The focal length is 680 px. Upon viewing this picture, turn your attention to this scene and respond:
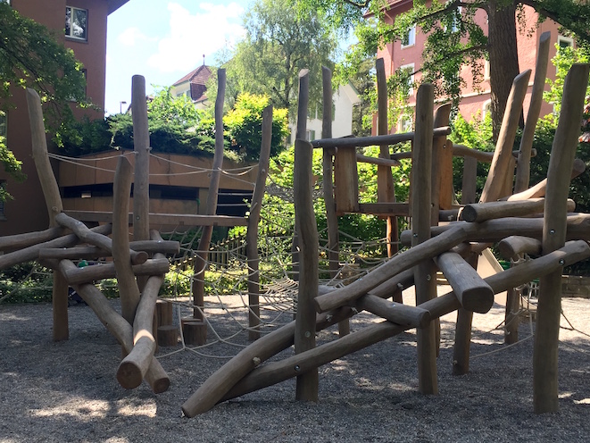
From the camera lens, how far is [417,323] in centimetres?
454

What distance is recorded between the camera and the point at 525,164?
704 cm

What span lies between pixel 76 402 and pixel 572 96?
4302 mm

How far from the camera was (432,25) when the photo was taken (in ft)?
48.0

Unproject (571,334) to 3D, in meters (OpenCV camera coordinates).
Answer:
(3.66, 1.49, 8.90)

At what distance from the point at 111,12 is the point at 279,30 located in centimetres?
1163

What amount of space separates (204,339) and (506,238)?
4.56 metres

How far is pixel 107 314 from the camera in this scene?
18.3 feet

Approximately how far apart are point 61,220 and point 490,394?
15.3ft

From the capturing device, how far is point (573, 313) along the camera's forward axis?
10692 mm

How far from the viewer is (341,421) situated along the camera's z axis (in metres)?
4.67

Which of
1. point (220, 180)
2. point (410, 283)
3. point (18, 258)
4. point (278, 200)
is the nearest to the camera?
point (410, 283)

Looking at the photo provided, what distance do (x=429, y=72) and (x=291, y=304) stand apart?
8329mm

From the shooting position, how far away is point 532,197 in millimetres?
5947

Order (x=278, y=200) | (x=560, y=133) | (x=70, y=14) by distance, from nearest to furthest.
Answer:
(x=560, y=133)
(x=278, y=200)
(x=70, y=14)

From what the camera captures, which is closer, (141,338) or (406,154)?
(141,338)

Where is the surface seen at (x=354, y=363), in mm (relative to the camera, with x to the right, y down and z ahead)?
(617, 1467, 6993)

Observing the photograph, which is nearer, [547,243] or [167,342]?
[547,243]

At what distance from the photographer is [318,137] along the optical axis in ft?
132

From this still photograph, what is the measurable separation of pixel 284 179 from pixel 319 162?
117 centimetres

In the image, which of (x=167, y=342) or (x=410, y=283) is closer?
(x=410, y=283)

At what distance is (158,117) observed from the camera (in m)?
21.2

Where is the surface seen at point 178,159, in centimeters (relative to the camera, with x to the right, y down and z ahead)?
(-292, -155, 1707)
